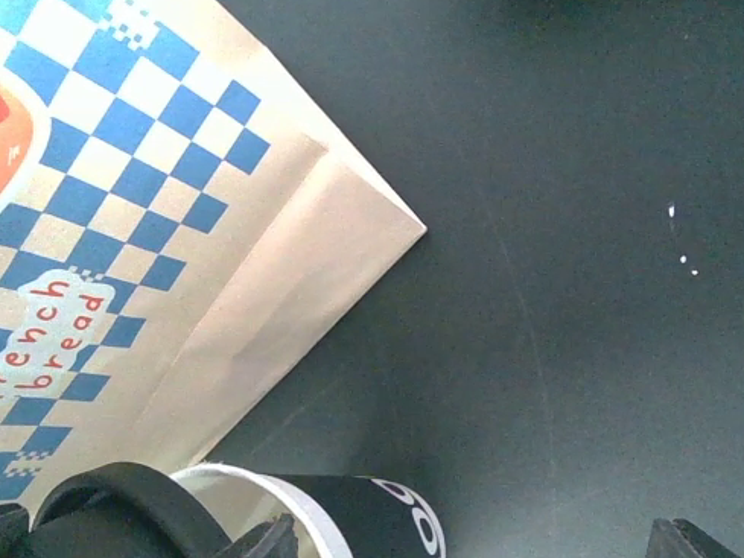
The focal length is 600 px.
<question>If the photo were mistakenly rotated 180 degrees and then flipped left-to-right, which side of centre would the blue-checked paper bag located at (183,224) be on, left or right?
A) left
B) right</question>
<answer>A</answer>
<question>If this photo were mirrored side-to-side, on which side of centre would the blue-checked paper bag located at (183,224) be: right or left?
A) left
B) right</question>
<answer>B</answer>
